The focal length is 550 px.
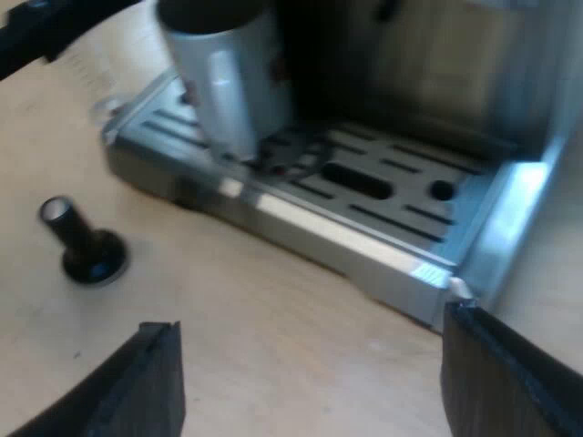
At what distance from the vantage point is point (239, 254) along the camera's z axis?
1.372ft

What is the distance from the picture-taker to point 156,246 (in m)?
0.431

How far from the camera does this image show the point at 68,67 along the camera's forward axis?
51.3cm

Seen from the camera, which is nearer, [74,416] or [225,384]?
[74,416]

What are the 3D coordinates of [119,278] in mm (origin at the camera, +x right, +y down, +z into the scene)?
(-134, 37, 417)

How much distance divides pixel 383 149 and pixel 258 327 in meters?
0.151

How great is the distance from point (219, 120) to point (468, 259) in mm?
191

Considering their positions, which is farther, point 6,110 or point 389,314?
point 6,110

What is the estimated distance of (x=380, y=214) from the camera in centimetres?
35.8

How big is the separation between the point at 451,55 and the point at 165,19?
7.33 inches

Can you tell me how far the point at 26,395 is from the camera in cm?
37.0

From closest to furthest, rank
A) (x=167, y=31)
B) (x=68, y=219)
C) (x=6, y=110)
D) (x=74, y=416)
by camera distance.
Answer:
(x=74, y=416), (x=167, y=31), (x=68, y=219), (x=6, y=110)

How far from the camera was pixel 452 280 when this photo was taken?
1.074 ft

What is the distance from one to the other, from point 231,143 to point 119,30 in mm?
316

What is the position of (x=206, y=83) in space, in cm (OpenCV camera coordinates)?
(-6.1, -9.5, 36.5)

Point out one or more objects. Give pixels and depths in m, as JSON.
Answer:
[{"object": "bench", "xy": [273, 273], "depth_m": 0.405}, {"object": "tamper", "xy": [82, 241], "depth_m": 0.407}]

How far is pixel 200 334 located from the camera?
38.2 centimetres

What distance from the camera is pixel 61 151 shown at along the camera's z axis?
0.505 metres
